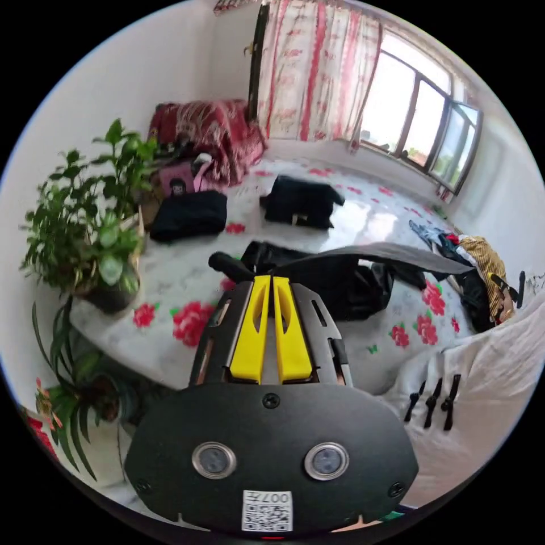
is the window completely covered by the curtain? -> no, part of it is uncovered
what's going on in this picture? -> a gripper with yellow fingertips is held over dark folded clothes on a white surface with red flowers, with green plants on the left and a bright window on the right.
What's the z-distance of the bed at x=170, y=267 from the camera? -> 0.453 m.
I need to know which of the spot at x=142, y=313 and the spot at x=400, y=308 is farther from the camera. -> The spot at x=400, y=308.
